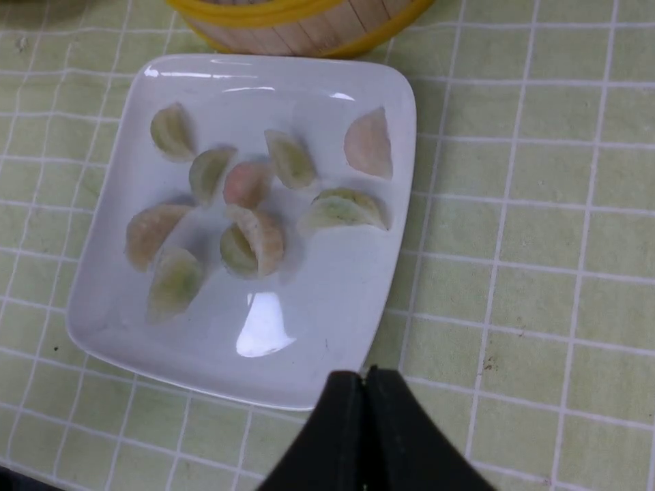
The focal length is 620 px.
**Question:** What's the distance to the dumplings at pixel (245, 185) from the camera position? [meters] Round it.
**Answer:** 0.43

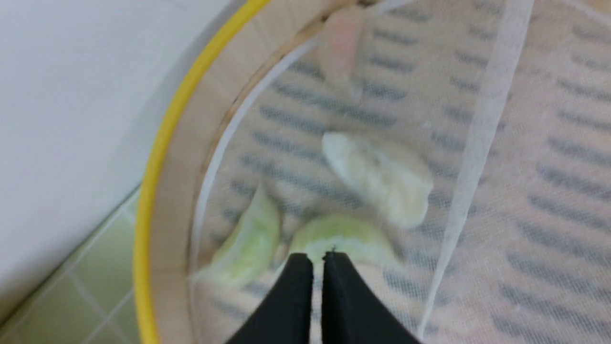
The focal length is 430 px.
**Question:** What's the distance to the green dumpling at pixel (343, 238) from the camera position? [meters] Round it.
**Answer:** 0.20

